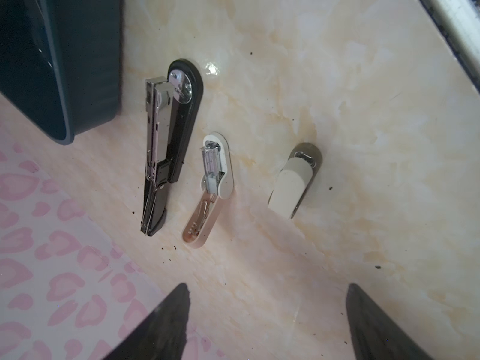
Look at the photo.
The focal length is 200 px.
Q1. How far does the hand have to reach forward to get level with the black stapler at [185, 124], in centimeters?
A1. 15.3 cm

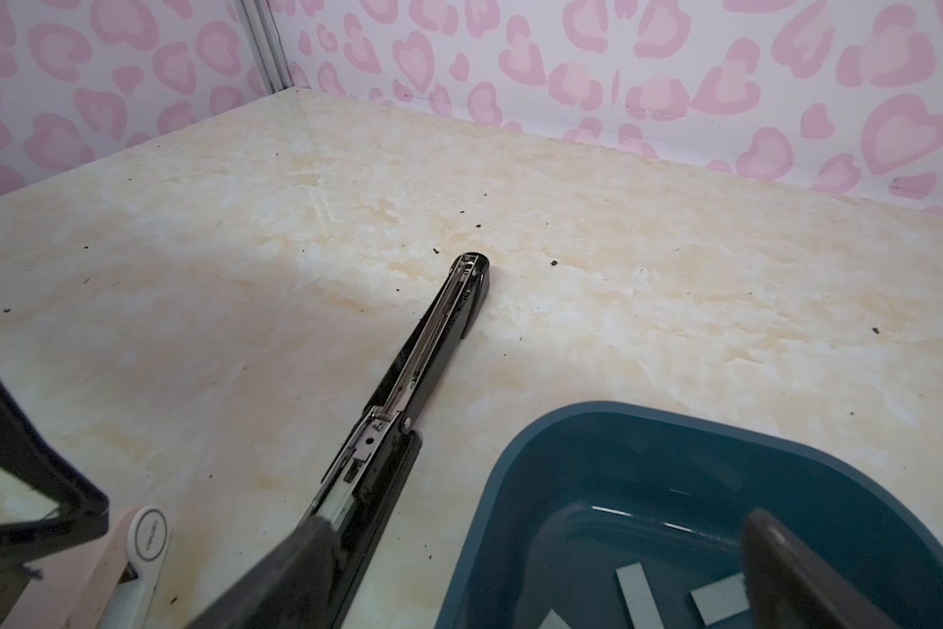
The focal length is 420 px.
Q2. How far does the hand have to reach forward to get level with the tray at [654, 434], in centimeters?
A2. 7.7 cm

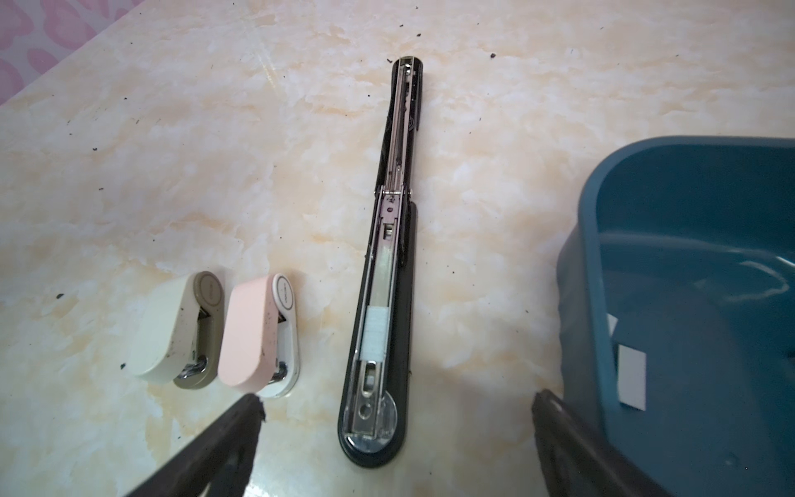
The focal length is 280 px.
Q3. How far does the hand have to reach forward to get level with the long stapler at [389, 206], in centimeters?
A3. 11.1 cm

